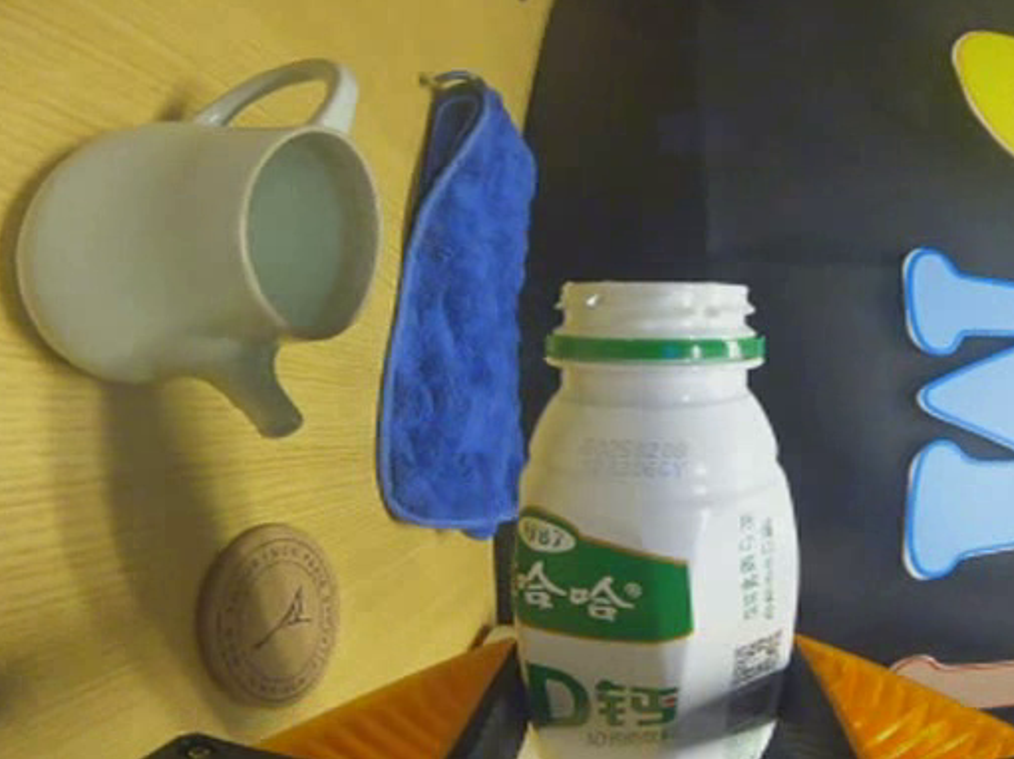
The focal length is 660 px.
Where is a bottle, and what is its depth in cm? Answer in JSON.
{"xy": [651, 565], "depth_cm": 10.6}
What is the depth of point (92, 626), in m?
0.135
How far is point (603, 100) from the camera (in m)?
0.596
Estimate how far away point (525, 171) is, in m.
0.448
